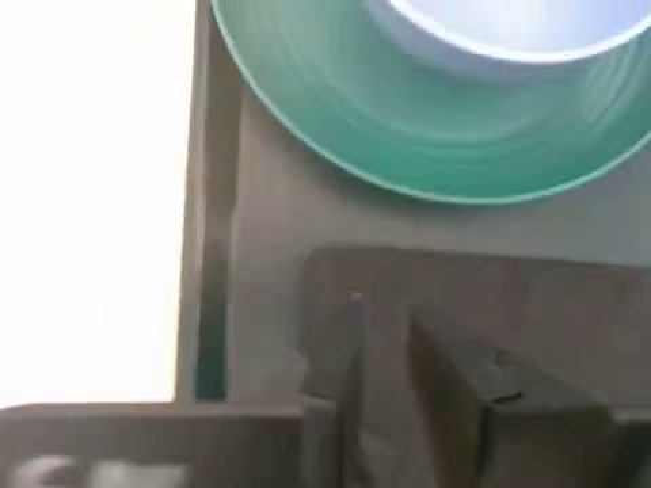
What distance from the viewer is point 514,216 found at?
0.757ft

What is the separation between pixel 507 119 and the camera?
22.7 centimetres

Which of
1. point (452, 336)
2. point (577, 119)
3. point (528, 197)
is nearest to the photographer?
point (452, 336)

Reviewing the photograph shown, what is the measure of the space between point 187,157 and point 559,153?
19.0 cm

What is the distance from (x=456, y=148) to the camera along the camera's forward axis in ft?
0.739

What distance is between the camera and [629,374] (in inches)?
8.65

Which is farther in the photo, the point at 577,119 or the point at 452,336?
the point at 577,119

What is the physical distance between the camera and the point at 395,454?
8.46 inches

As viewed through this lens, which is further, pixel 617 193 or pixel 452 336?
pixel 617 193

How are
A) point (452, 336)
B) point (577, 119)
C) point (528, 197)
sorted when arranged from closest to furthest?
point (452, 336) → point (528, 197) → point (577, 119)

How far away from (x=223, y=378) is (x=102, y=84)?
165mm

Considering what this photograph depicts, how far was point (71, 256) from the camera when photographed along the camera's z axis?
0.228 metres

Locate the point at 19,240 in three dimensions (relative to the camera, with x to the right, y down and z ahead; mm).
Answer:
(-155, -2, 228)

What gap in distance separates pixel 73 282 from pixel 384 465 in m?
0.181

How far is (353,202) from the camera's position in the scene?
0.752 ft

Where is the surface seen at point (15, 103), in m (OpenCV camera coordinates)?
(-0.160, -0.073, 0.233)

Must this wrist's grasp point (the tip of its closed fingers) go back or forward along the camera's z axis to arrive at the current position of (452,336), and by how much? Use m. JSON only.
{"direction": "back", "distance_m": 0.030}

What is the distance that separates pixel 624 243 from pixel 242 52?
0.222 meters

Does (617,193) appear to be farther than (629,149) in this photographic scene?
Yes

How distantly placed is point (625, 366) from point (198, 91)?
266mm

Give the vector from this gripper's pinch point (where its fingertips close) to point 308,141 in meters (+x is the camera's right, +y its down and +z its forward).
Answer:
(-0.023, -0.066, 0.095)

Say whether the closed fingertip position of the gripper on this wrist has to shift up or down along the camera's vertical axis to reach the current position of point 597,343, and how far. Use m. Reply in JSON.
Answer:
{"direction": "down", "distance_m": 0.034}

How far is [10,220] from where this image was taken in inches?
9.01

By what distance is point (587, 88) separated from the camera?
0.732 ft

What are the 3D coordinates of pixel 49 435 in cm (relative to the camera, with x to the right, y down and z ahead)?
(-2.1, 1.5, 3.5)

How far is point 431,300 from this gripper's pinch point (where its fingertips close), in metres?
0.119

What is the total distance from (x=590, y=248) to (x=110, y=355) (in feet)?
0.842
